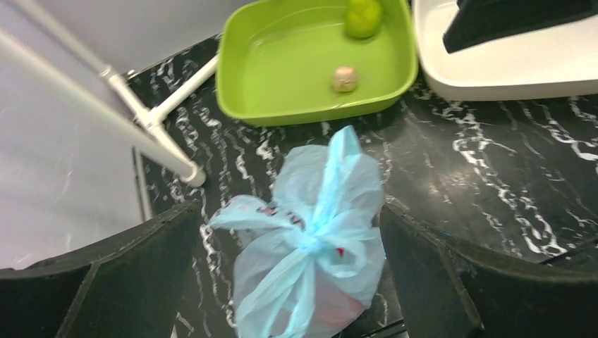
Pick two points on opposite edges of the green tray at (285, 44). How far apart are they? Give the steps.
Real size ≈ 36.3 cm
Edges: (218, 62), (417, 62)
Size in the image = 417 - 218 = 199 px
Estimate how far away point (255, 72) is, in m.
0.656
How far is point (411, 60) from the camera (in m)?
0.499
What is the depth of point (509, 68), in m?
0.530
